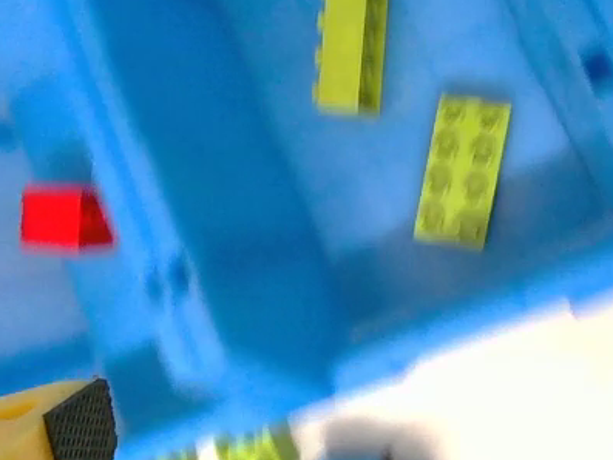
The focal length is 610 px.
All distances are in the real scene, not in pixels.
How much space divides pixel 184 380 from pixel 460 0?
19.9cm

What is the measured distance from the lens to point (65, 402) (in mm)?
86

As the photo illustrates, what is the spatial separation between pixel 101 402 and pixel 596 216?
0.720 feet

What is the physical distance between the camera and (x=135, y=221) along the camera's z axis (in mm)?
211

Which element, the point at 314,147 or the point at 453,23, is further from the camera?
the point at 314,147

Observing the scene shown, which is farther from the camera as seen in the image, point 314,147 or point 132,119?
point 314,147

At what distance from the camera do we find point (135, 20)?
237 mm

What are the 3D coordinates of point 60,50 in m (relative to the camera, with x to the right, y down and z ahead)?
(-0.087, -0.064, 0.219)

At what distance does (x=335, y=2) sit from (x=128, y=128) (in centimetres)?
11.7

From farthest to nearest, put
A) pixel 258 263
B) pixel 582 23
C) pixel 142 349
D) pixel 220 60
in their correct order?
pixel 142 349 → pixel 220 60 → pixel 258 263 → pixel 582 23

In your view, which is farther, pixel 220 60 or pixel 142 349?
pixel 142 349

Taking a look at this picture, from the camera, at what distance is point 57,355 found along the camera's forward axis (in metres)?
0.337

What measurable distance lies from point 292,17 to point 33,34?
0.131 metres

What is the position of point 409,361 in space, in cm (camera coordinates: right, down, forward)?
(4.0, 5.1, 23.6)

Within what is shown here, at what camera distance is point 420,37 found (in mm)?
276

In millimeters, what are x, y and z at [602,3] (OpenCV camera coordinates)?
(78, -60, 150)

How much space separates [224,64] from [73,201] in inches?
4.21

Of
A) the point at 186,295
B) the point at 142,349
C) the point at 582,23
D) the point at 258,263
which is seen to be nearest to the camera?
the point at 582,23

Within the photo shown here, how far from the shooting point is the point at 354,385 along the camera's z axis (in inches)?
9.61

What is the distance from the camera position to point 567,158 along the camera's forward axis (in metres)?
0.254

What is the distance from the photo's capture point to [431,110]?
0.276 meters

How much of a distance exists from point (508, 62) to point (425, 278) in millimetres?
105

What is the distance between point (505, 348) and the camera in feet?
0.892
